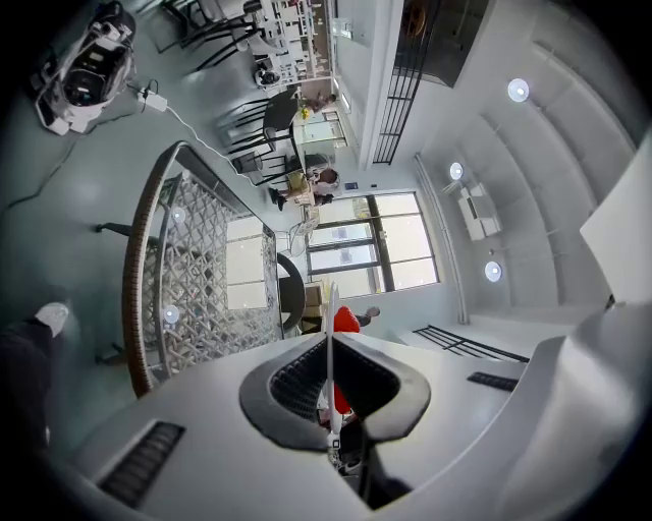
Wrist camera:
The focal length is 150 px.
please estimate depth for the point at (233, 317)
Measure in inches. -> Maybe 14.7 inches.
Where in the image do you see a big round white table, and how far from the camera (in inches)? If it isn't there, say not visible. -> not visible
How far from the camera would you say the table at (203, 266) is in inches? If it isn't there, say not visible. -> 11.6 inches, roughly.
